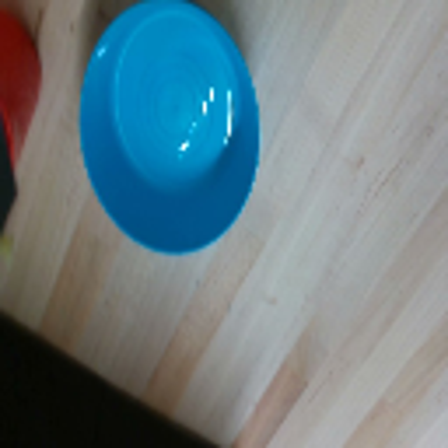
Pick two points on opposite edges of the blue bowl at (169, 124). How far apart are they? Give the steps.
Real size ≈ 12.9 cm
Edges: (82, 127), (257, 127)
Apparent size = 257 − 82 = 175 px
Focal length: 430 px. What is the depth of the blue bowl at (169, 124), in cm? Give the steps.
Depth = focal length × real size / apparent size = 430 × 12.9 / 175 = 31.7 cm
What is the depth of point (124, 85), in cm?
33.1
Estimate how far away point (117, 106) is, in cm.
33.5
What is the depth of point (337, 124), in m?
0.33
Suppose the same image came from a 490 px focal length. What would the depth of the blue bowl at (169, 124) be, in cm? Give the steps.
Depth = focal length × real size / apparent size = 490 × 12.9 / 175 = 36.1 cm
